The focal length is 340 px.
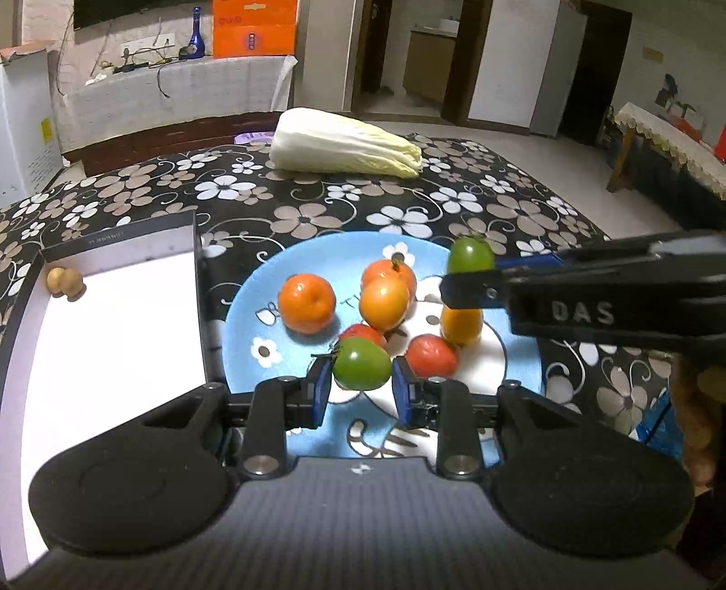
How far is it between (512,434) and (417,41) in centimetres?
364.8

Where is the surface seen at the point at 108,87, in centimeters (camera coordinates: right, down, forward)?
(-121.3, -94.3, 106.1)

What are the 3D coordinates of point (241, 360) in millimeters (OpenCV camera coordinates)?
(-70, 44, 186)

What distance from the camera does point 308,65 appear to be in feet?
5.70

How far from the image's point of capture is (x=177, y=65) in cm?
118.2

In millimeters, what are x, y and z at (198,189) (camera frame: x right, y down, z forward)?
(-203, -120, 375)

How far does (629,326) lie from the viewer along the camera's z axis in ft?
0.22

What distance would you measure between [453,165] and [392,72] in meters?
3.21

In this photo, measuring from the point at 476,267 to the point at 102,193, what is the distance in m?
0.48

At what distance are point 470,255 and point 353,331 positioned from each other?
84mm

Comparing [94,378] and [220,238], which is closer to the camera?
[94,378]

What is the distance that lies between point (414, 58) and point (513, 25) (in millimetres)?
1187

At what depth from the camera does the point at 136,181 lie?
1.272 ft

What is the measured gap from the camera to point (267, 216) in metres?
0.35

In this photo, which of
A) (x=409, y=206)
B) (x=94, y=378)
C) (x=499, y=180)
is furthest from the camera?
(x=499, y=180)

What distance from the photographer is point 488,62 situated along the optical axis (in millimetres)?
2105

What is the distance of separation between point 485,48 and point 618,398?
2.72 metres

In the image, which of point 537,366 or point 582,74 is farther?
point 582,74

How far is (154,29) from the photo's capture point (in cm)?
121.5

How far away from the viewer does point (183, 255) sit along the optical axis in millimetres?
277

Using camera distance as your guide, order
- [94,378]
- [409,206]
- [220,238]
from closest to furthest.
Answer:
[94,378], [220,238], [409,206]

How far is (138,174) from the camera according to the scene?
0.40 metres
